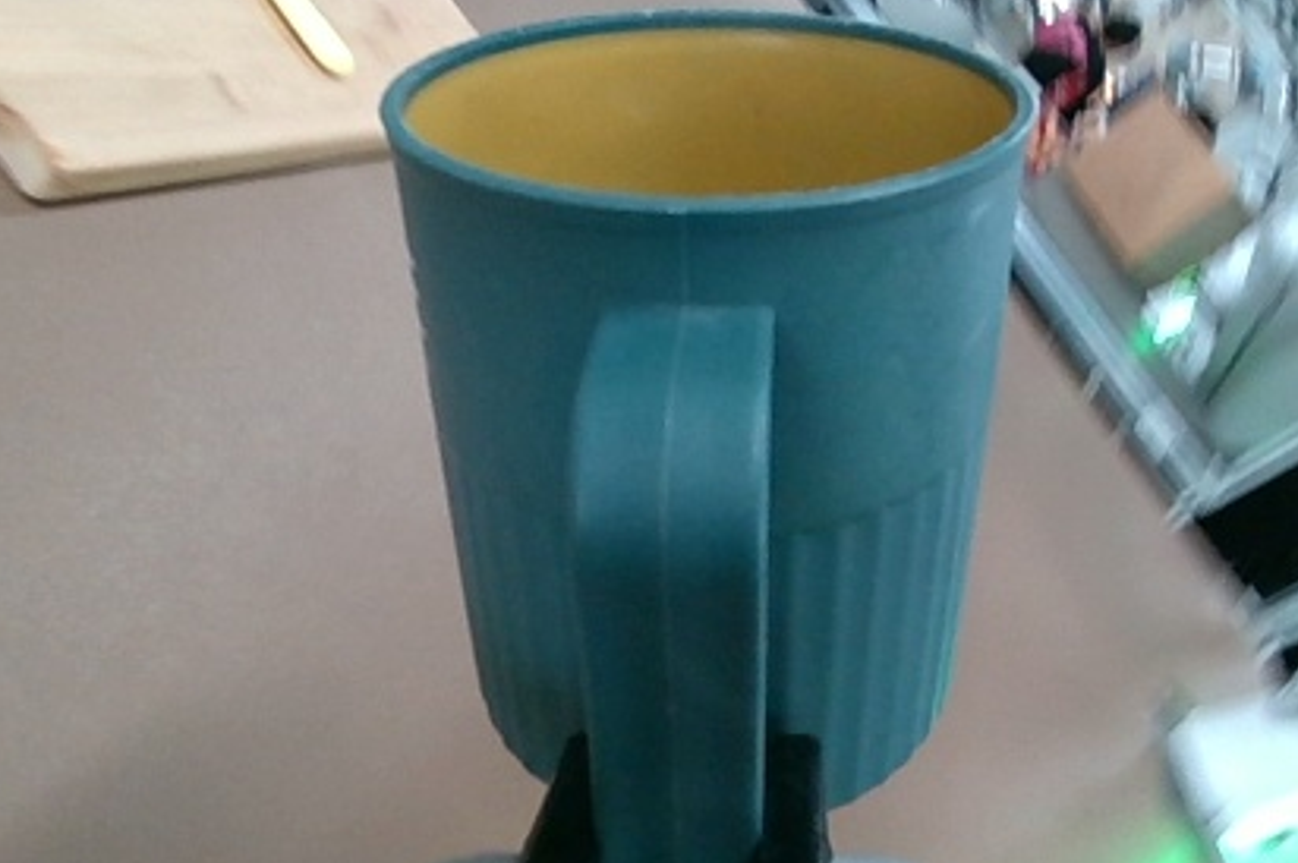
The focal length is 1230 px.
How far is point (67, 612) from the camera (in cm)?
30.2
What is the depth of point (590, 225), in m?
0.117
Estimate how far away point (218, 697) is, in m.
0.322
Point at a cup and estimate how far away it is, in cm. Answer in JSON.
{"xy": [710, 429], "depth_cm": 11.0}
